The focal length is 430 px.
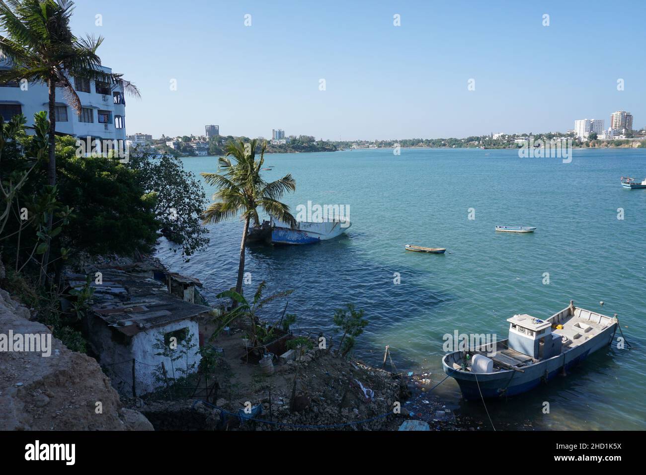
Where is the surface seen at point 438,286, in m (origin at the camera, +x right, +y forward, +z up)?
(9.01, 33.66, -3.82)

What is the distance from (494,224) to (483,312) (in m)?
32.2

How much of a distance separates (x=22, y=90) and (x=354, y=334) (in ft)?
101

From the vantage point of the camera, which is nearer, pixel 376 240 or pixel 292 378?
pixel 292 378

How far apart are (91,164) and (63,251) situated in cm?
612

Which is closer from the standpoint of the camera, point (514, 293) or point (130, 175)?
point (130, 175)

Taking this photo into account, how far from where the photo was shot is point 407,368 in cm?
2162

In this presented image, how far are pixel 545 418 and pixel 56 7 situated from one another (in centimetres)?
2541

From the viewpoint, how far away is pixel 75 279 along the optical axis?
19922 mm

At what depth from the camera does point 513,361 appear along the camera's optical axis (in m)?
19.6

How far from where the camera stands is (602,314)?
27641 mm

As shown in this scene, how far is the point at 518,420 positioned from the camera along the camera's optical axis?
59.5 feet

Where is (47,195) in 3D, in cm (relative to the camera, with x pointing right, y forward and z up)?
(-888, 1394, 137)

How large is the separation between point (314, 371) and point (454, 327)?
12163 millimetres

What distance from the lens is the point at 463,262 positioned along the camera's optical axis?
40.3 meters

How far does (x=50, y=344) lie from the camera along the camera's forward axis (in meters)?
9.79

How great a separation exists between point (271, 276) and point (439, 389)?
68.4 ft

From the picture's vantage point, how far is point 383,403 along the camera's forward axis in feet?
56.4

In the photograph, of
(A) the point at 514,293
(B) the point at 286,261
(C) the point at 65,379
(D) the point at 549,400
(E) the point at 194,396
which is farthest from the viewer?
(B) the point at 286,261

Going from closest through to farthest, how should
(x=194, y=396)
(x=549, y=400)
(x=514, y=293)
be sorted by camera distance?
(x=194, y=396) → (x=549, y=400) → (x=514, y=293)

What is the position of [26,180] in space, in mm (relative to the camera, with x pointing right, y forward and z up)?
(-11759, 17125, 2277)

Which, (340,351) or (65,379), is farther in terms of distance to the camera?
(340,351)

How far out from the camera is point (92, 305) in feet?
54.9
